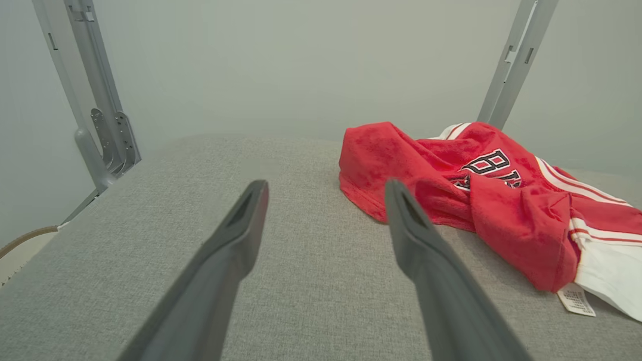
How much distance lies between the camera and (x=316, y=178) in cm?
37.3

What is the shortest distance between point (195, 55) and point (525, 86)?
2.641 ft

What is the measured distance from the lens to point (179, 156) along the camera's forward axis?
41.7 centimetres

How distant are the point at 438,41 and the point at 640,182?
1.478 ft

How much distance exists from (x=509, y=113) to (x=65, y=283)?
89.4 cm

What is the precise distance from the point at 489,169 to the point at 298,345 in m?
0.288

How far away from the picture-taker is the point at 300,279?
25.1 centimetres

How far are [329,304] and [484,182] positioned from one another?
0.647 feet

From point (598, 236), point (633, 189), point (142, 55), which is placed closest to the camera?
point (598, 236)

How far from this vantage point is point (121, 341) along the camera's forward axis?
0.204 meters

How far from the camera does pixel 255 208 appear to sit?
90mm

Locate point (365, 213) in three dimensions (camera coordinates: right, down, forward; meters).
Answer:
(0.049, 0.036, 0.322)

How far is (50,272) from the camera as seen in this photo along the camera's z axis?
0.249 m

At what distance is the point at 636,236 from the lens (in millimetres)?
301

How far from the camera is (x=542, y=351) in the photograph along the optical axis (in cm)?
21.4

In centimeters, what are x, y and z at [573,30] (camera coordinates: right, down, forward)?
(55.5, -33.1, 61.2)

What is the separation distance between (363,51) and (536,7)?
14.83 inches

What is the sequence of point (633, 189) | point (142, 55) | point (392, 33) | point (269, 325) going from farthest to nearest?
point (142, 55), point (392, 33), point (633, 189), point (269, 325)

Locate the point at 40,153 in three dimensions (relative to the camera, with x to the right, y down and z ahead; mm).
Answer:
(-574, -54, 564)

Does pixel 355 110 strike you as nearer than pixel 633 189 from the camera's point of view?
No

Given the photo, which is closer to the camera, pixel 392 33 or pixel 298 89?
pixel 392 33

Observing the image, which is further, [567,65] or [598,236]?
[567,65]

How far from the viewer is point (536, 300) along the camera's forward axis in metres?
0.246
